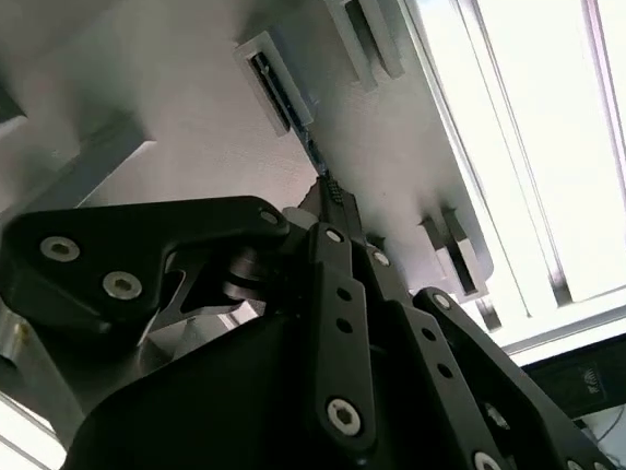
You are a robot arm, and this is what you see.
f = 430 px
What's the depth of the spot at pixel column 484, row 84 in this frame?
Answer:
18.0cm
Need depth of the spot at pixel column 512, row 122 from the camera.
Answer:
18.9cm
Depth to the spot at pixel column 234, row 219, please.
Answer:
10.9cm
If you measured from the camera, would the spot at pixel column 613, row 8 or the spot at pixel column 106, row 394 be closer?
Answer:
the spot at pixel column 106, row 394
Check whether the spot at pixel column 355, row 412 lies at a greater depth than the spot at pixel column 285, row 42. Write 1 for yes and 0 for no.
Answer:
0
